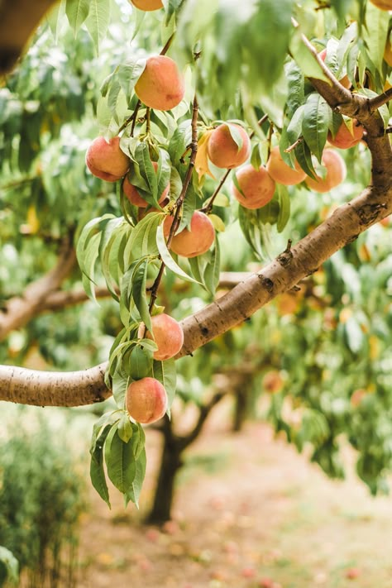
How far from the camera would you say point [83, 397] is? 1.193 m
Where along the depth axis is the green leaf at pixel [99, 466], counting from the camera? 1.084 m
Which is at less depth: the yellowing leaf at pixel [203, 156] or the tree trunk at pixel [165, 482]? the yellowing leaf
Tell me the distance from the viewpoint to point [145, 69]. 1.047 m
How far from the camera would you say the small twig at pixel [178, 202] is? 1.079 m
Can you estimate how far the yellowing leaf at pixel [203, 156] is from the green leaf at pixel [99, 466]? 0.483 m
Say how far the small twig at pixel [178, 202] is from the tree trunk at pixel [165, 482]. 3.398 m
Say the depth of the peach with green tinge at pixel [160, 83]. 1.035 m
